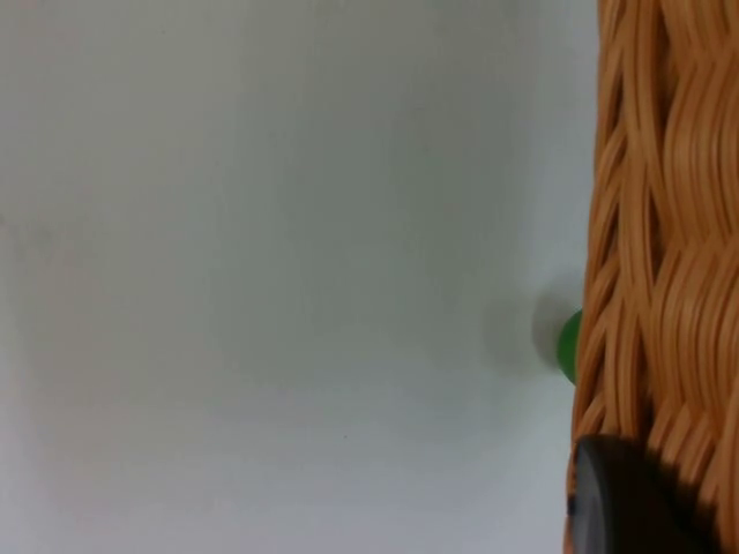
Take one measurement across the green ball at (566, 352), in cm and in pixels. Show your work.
True size ≈ 2.9 cm
Edges: (565, 374), (570, 317)
Size in the image = √((570 − 565)² + (374 − 317)²) = 57 px
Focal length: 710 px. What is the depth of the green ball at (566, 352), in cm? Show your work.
Depth = focal length × true size ÷ size in the image = 710 × 2.9 ÷ 57 = 36.1 cm
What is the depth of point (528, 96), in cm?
32.4
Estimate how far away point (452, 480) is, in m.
0.327
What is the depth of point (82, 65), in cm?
23.2
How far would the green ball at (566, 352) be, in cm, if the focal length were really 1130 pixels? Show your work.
Depth = focal length × true size ÷ size in the image = 1130 × 2.9 ÷ 57 = 57.5 cm
